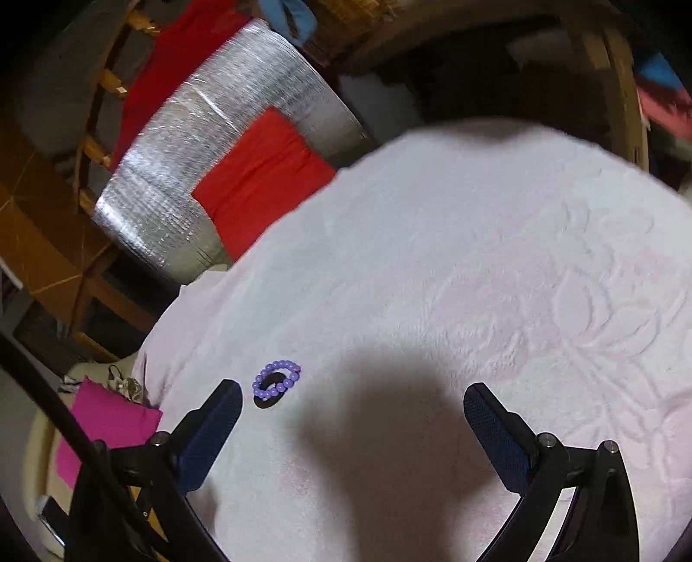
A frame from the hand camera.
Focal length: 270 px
Q1. How far off is the spot at (x=525, y=145) from whoever took this picture? Use a full sentence.
A1. The distance from the camera to the spot at (x=525, y=145) comes out to 262 mm.

Q2. Give the depth of the spot at (x=302, y=269) relative to the camera. Use a full sentence.
A2. The spot at (x=302, y=269) lies at roughly 404 mm from the camera.

Q3. Could you check if the spot at (x=367, y=307) is closer to the camera than 400 mm?
A3. yes

Q4. Estimate the distance that separates the spot at (x=367, y=307) and the spot at (x=398, y=304). Use a full sentence.
A4. The spot at (x=398, y=304) lies at a distance from the spot at (x=367, y=307) of about 36 mm.

